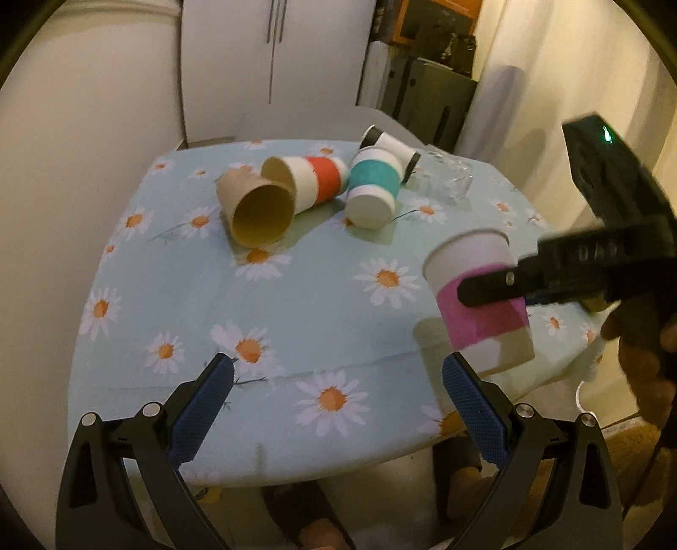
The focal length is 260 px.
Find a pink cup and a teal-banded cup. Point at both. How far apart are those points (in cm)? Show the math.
Pink cup: pixel (492, 335), depth ≈ 13.4 cm
Teal-banded cup: pixel (377, 172), depth ≈ 27.8 cm
Difference in the image plane ≈ 16.4 cm
Depth difference = 27.8 − 13.4 = 14.4 cm
Total distance = √(difference in the image plane² + depth difference²) = √(16.4² + 14.4²) = 21.8 cm
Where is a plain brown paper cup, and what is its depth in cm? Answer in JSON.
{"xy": [257, 205], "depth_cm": 25.5}
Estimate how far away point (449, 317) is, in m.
0.160
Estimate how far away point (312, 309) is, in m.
0.227
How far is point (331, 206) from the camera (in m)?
0.323
